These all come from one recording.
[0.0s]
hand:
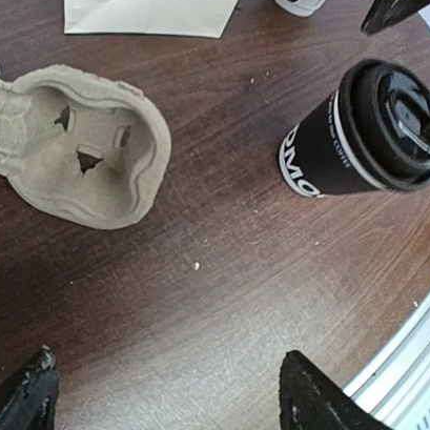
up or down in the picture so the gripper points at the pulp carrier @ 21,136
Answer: Up, as the camera sees it.
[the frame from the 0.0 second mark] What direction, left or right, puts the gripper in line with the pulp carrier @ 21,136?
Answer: Hmm, left.
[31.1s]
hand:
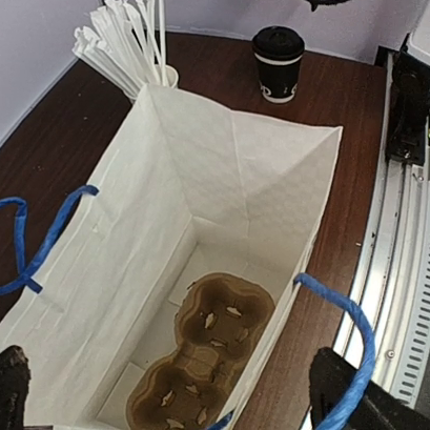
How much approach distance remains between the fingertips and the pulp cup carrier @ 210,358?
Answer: Still 18.2 centimetres.
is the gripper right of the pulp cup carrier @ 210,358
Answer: no
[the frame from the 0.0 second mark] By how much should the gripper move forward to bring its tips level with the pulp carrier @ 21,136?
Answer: Around 14.0 centimetres forward.
